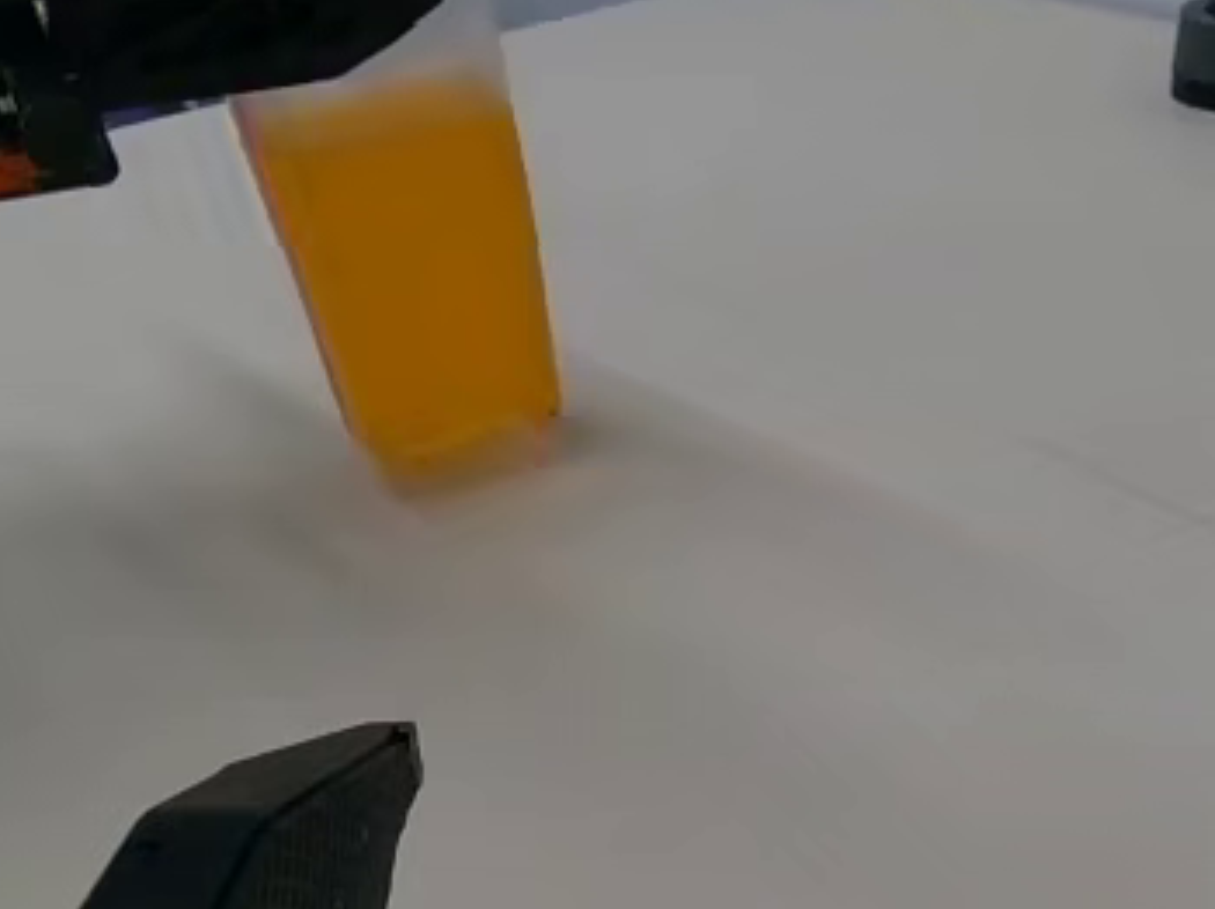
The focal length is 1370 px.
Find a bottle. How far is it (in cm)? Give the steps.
Pixel: (390, 168)
Endpoints: (247, 155), (508, 97)
Size in the image = sqrt((508 - 247)**2 + (155 - 97)**2) = 267 px
Real size ~ 6.3 cm
Distance from the camera = focal length * real size / size in the image = 1370 * 6.3 / 267 = 32.3 cm
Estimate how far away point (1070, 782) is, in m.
0.257
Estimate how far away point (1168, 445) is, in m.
0.357
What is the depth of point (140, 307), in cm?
48.1
